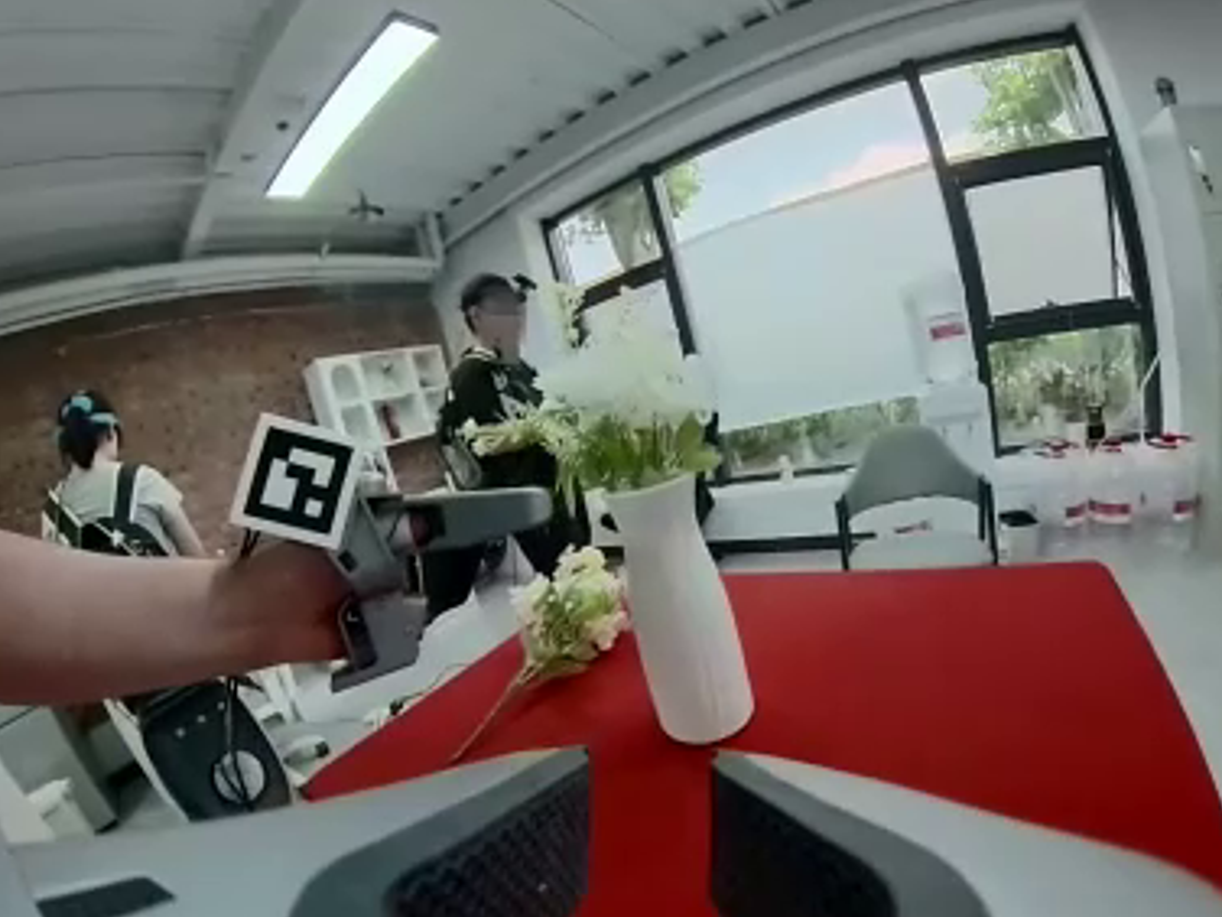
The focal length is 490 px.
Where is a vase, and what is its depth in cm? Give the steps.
Location: (684, 625)
Opposite edges: (635, 624), (727, 601)
Size in pixels = sqrt((727 - 635)^2 + (624 - 601)^2) = 95 px
Actual size ≈ 7.8 cm
Depth = focal length * actual size / size in pixels = 490 * 7.8 / 95 = 40.2 cm
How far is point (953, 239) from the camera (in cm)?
213.1
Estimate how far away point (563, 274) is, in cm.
339.5
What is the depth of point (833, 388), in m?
2.810
